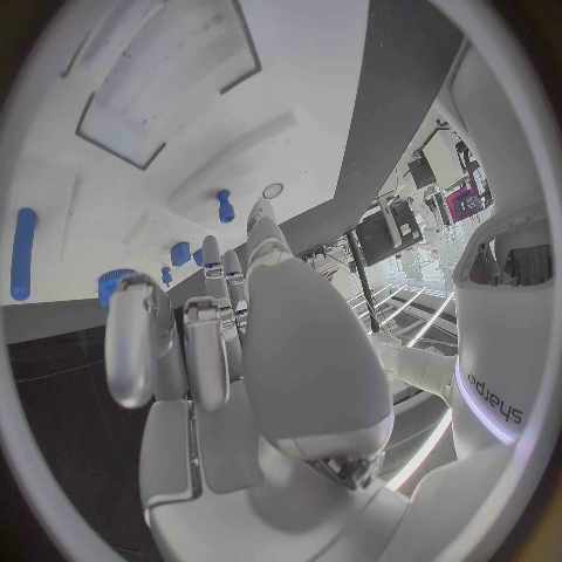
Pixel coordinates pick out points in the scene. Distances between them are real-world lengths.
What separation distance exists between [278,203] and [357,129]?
0.356 feet

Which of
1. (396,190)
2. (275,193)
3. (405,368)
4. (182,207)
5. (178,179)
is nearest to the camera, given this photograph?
(178,179)

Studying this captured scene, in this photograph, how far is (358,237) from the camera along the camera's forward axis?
48.82 inches

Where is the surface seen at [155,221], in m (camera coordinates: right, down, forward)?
(-0.103, -0.041, 0.109)

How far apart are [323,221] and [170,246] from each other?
310mm

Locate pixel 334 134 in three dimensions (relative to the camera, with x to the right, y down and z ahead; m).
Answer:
(0.049, -0.099, 0.105)

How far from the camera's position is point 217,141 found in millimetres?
77

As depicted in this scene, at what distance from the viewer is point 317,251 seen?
64.8 centimetres

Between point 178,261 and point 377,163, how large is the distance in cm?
28.1

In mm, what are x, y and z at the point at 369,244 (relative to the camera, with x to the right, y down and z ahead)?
(800, -254, 1202)

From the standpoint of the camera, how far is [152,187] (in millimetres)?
83

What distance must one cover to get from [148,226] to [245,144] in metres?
0.098

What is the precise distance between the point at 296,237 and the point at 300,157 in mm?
259

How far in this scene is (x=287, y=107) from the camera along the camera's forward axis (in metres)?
0.074

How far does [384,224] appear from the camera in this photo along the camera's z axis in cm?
111.5

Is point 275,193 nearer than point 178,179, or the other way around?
point 178,179

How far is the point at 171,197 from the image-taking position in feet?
0.329

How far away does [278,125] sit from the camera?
85mm

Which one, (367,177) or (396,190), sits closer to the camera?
(367,177)

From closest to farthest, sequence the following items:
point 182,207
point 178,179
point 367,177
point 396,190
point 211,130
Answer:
point 211,130
point 178,179
point 182,207
point 367,177
point 396,190

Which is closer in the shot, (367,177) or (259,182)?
(259,182)

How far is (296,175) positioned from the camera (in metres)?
0.143
